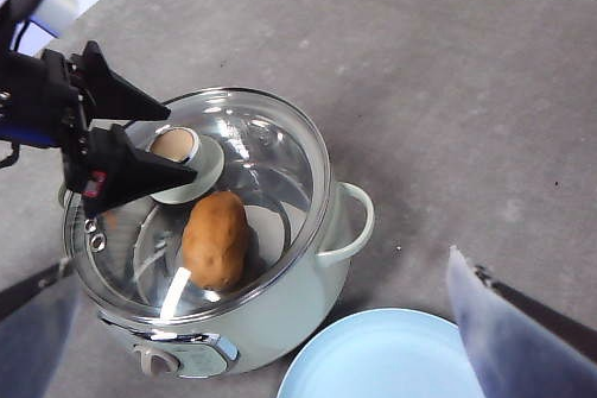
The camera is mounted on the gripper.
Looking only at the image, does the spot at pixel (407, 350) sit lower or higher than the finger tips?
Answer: Lower
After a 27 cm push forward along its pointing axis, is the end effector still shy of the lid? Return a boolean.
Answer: True
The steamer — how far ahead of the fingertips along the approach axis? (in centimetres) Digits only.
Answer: 23.7
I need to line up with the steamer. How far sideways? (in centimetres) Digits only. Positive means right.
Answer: 1.2
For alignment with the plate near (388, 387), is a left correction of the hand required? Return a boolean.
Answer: False
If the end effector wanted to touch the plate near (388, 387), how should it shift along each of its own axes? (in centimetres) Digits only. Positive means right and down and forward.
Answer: 10.3, 26.5, 24.3
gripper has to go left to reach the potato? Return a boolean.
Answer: True
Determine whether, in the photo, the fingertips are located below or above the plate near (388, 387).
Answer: Above
